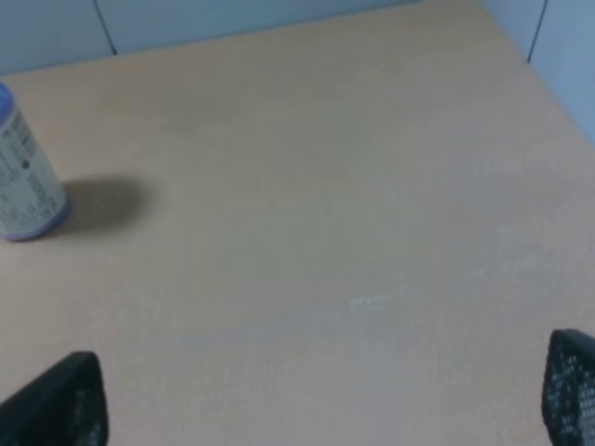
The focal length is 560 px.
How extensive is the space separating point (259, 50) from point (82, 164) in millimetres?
238

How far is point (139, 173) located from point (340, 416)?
29.1cm

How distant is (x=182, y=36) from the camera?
2.158 feet

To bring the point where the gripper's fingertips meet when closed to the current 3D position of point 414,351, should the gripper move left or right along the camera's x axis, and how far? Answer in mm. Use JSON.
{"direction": "right", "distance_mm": 77}

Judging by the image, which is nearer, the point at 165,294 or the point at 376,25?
the point at 165,294

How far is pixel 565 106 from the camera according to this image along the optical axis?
550 millimetres

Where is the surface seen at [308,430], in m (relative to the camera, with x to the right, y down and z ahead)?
(0.006, 0.132, 0.364)

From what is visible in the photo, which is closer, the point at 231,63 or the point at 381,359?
the point at 381,359

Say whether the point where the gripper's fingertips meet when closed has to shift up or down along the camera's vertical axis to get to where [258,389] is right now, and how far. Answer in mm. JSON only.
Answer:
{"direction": "down", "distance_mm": 82}

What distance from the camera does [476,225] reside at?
46.3 cm

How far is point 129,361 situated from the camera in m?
0.402

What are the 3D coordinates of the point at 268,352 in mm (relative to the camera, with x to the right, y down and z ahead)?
(-22, 91, 400)

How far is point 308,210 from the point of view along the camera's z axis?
19.05 inches

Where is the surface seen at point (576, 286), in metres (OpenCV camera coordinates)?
(0.204, 0.046, 0.420)

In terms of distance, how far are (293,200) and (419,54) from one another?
0.248m

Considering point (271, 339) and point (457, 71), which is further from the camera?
point (457, 71)

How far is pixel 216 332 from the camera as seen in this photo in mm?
414

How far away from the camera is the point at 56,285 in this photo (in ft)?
1.472

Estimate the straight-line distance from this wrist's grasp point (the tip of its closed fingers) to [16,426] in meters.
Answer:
0.057

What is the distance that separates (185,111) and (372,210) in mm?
229

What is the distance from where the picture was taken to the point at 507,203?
0.476 metres

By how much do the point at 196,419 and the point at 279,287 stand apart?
11.3cm

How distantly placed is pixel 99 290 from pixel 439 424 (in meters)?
0.269

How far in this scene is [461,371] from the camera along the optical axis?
384 millimetres

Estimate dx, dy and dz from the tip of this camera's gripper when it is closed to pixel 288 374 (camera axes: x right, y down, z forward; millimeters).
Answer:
(-10, 74, 269)
